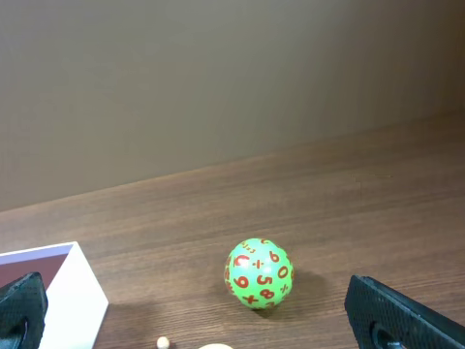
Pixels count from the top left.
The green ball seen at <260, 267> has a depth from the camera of 28 centimeters.
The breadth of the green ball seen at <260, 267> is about 6 centimeters.
